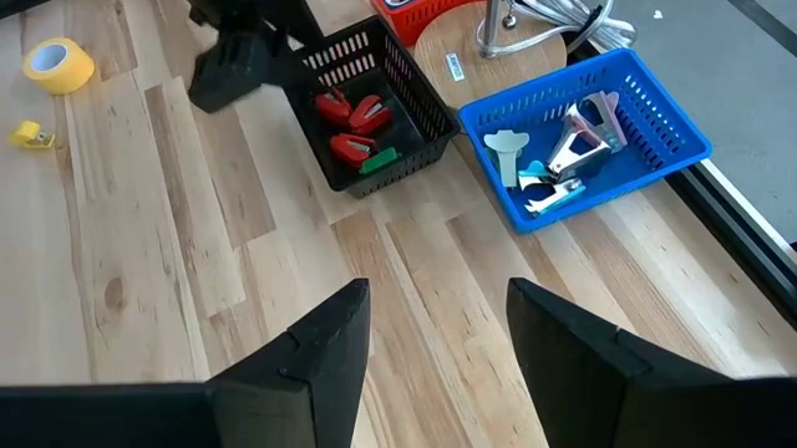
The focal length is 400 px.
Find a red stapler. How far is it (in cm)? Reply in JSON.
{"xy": [369, 117], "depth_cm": 37.6}
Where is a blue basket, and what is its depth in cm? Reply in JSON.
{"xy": [524, 110], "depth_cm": 34.5}
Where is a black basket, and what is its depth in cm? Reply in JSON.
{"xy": [364, 62], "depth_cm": 39.6}
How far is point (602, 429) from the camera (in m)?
0.065
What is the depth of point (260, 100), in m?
0.421
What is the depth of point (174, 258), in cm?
36.1
